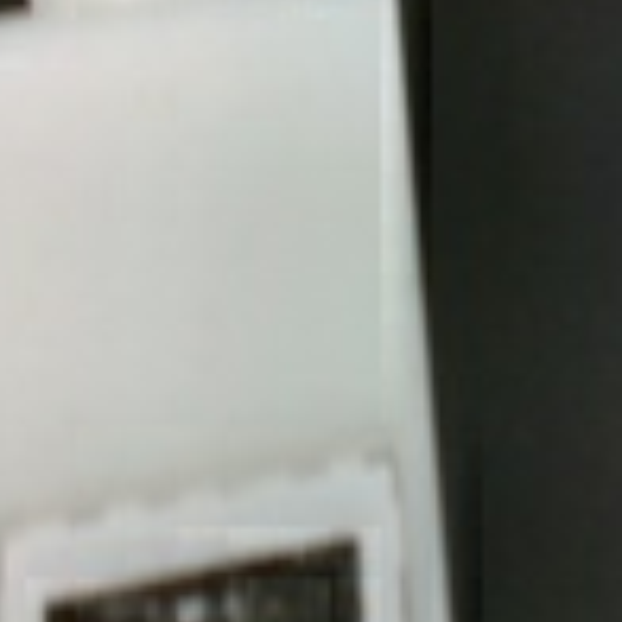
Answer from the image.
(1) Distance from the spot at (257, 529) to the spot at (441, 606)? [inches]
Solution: 0.5 inches.
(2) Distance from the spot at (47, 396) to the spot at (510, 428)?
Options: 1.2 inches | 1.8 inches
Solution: 1.8 inches
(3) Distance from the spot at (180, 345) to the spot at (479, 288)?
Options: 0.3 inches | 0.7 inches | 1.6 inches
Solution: 1.6 inches
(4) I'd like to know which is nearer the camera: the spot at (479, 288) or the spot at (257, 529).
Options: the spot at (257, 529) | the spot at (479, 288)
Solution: the spot at (257, 529)
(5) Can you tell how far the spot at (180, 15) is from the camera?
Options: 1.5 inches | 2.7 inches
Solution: 2.7 inches
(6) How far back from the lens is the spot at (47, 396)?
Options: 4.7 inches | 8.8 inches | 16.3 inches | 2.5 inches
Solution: 2.5 inches
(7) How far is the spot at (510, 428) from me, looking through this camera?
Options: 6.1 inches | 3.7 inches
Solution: 3.7 inches
